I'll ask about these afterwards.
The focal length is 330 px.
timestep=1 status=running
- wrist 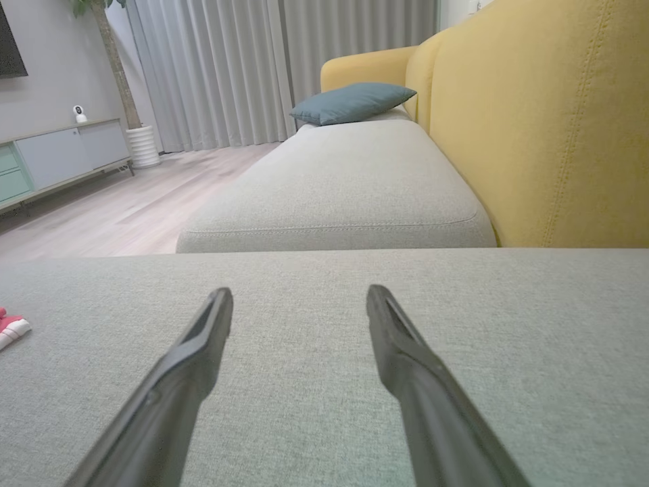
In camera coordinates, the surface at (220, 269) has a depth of 345 mm.
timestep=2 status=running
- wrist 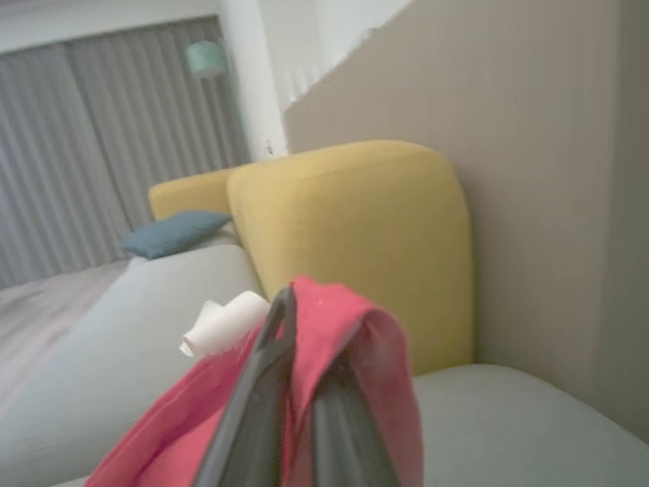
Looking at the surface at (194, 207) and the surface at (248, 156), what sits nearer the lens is the surface at (194, 207).
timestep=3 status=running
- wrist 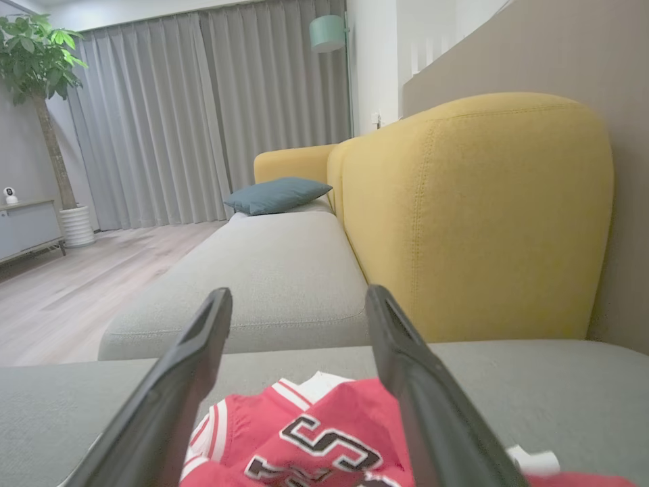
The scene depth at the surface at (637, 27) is 475 mm.
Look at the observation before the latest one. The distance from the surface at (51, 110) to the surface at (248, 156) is 1867 mm.
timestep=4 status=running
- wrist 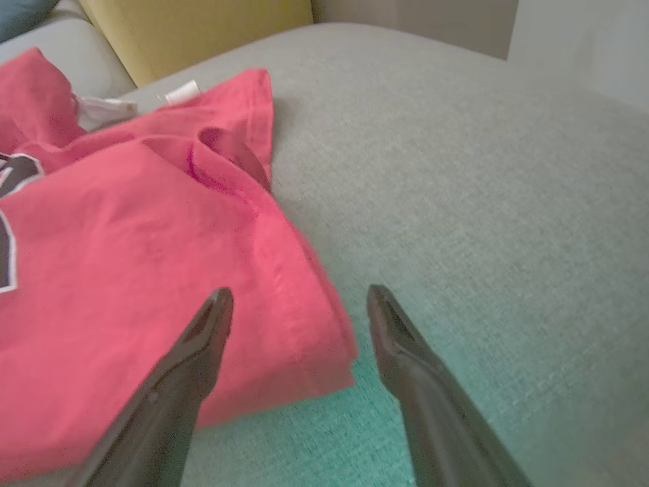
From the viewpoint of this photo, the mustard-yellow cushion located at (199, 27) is 487 mm away.
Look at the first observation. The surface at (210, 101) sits 3631 mm from the camera.
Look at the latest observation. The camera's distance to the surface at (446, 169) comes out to 197 mm.
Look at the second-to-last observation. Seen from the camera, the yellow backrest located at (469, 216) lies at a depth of 485 mm.
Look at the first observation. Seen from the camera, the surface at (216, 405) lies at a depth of 177 mm.
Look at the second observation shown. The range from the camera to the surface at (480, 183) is 533 mm.
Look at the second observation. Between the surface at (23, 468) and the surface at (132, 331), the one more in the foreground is the surface at (23, 468).
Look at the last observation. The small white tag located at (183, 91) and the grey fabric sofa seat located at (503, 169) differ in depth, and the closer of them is the grey fabric sofa seat.
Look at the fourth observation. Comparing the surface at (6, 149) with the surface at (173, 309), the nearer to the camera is the surface at (173, 309).
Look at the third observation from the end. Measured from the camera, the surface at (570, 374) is 449 mm away.
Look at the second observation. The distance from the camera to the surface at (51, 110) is 2935 mm.
